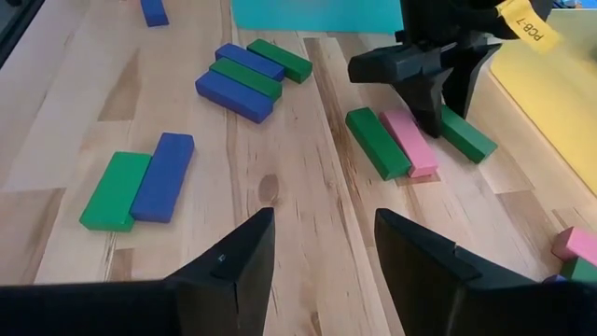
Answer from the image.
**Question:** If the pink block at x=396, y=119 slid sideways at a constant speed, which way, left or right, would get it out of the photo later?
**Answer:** left

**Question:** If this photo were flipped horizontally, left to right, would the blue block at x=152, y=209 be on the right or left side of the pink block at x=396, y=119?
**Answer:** right

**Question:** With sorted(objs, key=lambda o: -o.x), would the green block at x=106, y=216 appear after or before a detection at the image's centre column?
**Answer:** after

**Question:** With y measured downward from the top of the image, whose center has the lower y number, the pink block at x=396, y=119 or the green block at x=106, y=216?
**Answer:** the pink block

